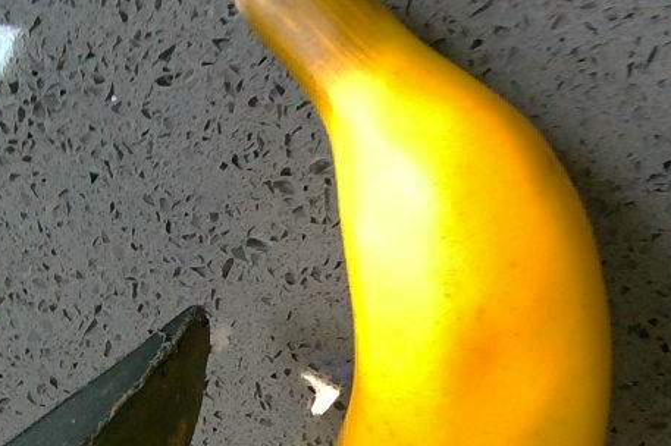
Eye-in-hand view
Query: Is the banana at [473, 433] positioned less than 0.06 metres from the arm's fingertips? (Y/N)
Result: Y
